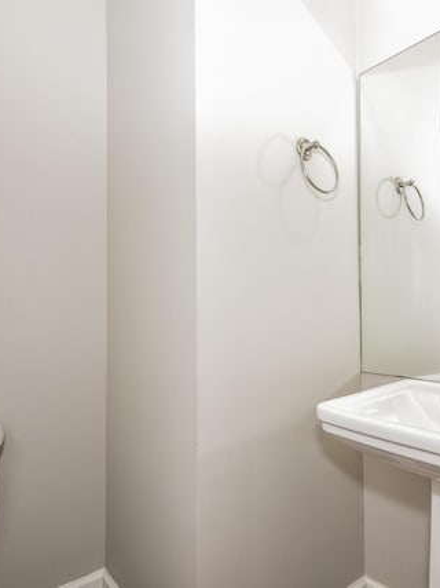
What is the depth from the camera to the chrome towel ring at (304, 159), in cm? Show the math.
Opposite edges: (308, 138), (324, 196)
Actual span parallel to the image plane ≈ 18.3 cm
Apparent span = √((324 - 308)² + (196 - 138)²) = 60 px
Focal length ≈ 390 px
Depth = focal length · actual span / apparent span = 390 · 18.3 / 60 = 119.0 cm
